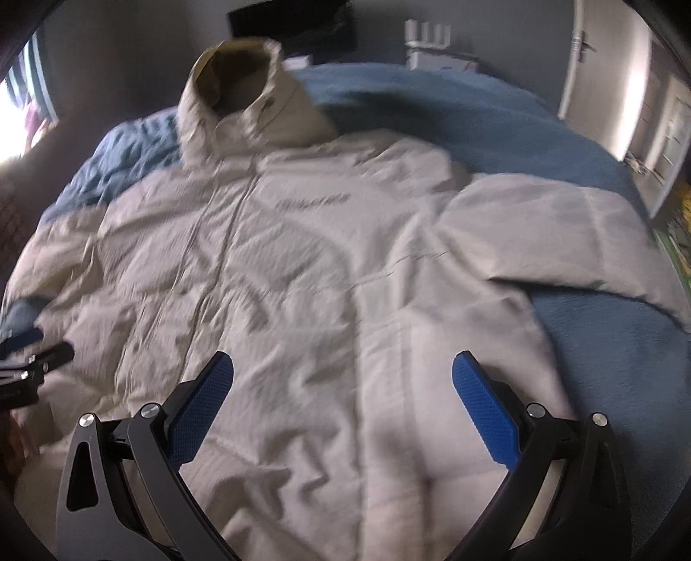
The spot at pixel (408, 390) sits 13.6cm from the camera.
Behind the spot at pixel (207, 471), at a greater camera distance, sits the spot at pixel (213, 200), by 20.9cm.
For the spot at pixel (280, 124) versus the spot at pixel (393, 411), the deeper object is the spot at pixel (280, 124).
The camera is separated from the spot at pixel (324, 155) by 32.4cm.
